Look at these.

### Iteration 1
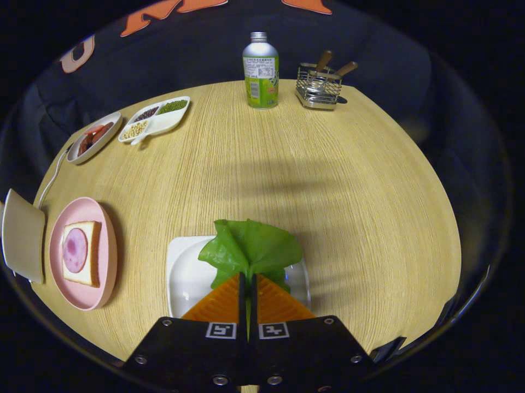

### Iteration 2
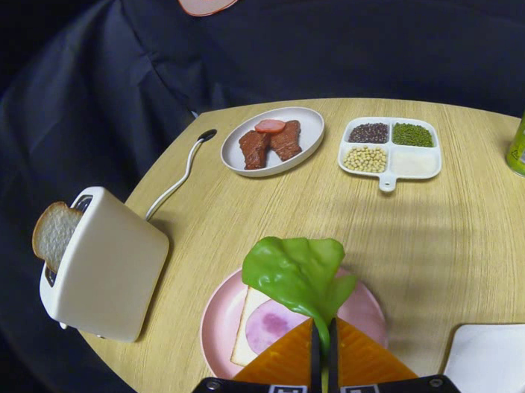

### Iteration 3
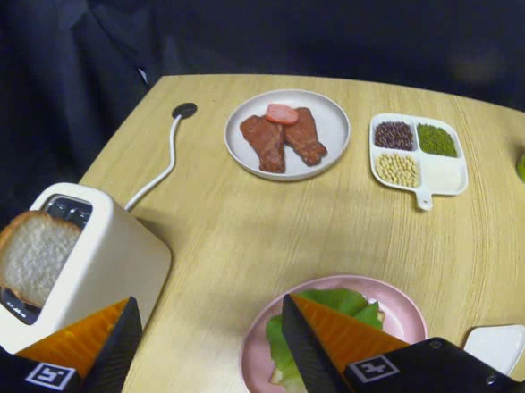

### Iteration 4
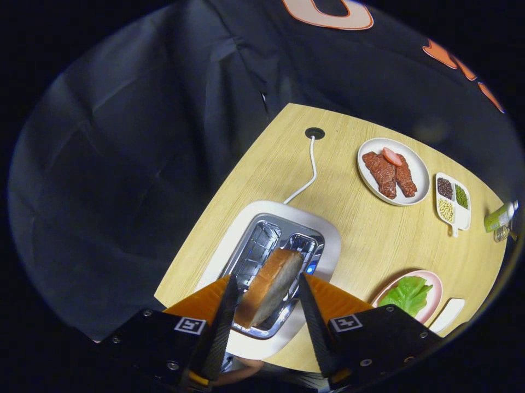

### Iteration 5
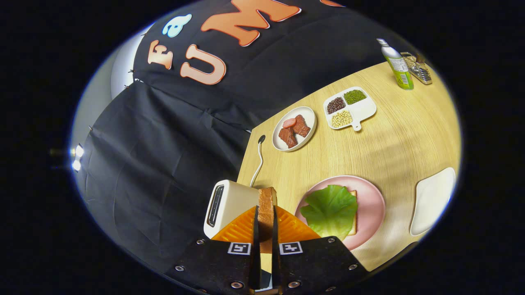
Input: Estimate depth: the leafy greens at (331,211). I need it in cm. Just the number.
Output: 22.3
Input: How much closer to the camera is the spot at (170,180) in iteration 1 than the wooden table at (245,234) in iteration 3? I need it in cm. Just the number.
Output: 16.8
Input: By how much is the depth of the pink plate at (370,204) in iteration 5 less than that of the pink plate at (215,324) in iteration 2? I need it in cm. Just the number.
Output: 7.4
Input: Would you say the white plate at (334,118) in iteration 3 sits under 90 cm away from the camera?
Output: Yes
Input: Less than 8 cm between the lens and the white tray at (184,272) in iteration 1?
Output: No
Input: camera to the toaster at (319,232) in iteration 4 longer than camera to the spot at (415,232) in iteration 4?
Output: No
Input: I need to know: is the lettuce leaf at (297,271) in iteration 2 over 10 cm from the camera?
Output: Yes
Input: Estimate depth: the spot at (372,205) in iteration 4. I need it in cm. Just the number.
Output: 33.9
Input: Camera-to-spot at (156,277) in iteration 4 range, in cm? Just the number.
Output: 61.3
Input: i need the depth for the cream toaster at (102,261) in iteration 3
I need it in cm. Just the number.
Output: 22.6
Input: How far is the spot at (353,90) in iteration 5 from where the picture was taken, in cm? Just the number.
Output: 33.3
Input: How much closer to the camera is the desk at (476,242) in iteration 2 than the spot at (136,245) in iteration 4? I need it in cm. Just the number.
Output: 33.1
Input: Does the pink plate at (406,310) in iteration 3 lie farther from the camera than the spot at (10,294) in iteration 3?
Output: Yes
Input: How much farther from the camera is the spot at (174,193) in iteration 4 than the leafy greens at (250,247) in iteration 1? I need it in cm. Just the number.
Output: 55.6
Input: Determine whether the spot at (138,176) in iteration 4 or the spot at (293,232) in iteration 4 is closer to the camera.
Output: spot at (293,232) in iteration 4
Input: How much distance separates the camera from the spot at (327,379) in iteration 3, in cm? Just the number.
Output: 7.7
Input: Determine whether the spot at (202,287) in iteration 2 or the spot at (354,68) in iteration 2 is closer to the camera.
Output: spot at (202,287) in iteration 2
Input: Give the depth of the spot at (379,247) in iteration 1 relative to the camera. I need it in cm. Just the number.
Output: 17.7
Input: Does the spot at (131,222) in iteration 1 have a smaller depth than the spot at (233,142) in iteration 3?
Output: Yes
